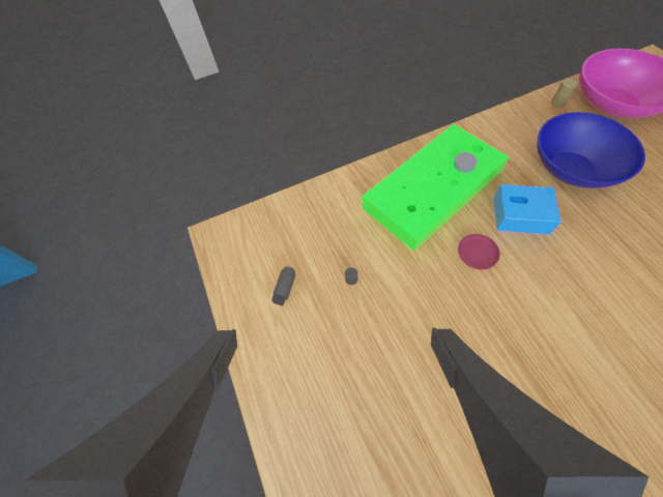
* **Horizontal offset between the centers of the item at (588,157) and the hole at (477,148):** 135 mm
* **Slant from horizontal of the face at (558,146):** 41 degrees
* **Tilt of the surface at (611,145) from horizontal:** 51 degrees
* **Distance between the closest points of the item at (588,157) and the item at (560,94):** 67 mm
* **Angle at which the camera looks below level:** 61 degrees
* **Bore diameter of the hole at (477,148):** 15 mm
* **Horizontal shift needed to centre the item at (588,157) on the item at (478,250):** 202 mm
